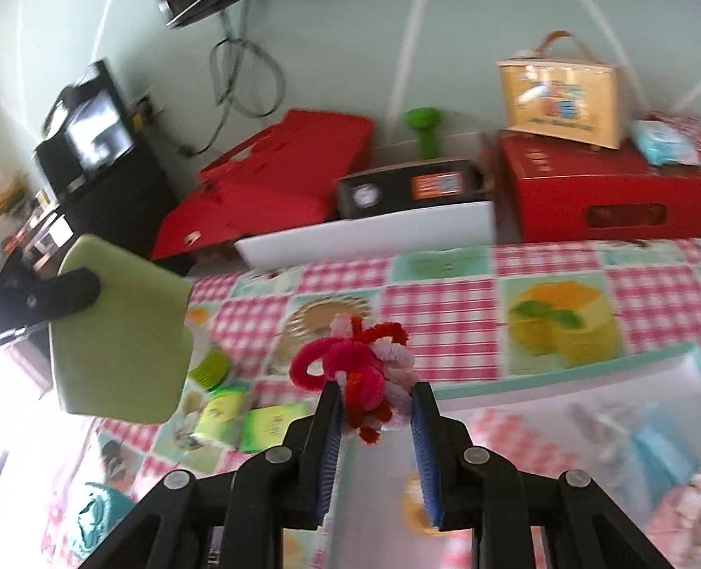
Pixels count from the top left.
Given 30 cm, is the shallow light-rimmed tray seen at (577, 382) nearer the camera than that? yes
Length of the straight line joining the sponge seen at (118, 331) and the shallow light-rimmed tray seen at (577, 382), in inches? around 11.7 in
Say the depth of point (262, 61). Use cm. around 61.3 cm
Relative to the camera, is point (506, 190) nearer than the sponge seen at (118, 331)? no
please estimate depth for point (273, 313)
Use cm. around 42.0 cm
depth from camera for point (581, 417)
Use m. around 0.194 m
